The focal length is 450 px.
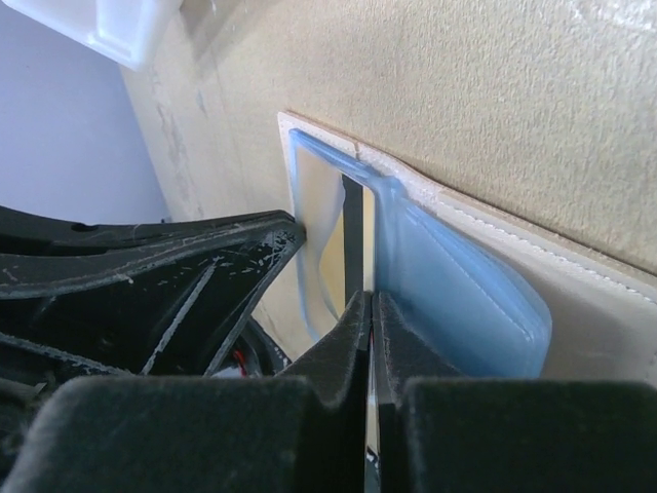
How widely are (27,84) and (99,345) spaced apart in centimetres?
53.6

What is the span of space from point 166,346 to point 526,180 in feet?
0.483

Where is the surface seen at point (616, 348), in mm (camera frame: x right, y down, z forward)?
(58, 21, 83)

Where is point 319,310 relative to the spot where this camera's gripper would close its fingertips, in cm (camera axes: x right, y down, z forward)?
(-1.8, 1.2, 6.2)

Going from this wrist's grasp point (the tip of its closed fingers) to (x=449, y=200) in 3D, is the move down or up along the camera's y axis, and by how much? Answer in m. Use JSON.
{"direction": "up", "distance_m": 0.029}

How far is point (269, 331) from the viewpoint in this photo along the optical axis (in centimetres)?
35.8

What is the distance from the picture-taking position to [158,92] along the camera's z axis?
0.400 meters

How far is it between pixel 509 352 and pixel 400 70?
76mm

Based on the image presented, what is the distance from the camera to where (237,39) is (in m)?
0.203

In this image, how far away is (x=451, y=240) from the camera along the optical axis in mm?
112

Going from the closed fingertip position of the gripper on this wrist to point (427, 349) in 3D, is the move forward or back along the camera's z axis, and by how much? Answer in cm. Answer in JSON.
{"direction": "back", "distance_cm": 5.7}

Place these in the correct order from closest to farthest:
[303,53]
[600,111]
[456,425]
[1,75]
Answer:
[456,425] → [600,111] → [303,53] → [1,75]

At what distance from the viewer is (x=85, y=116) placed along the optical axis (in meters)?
0.604

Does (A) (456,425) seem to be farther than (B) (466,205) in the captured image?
No

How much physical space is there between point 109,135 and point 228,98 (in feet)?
1.477

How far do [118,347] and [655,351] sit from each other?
16.8cm

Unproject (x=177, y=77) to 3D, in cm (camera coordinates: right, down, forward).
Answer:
(-10.3, -11.7, 32.2)

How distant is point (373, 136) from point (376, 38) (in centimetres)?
2.8

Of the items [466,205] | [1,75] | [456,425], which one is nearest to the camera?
[456,425]

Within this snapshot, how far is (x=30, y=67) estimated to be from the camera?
565 mm

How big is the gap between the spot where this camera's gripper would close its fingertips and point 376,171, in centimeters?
4.3

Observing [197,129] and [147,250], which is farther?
[197,129]

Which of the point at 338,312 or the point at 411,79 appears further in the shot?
the point at 338,312

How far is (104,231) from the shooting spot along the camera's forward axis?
18.0 centimetres

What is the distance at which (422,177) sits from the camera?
117 mm

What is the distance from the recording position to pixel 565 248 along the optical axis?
0.284 ft

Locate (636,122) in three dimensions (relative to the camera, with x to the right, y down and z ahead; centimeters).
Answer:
(5.0, -2.0, 6.7)
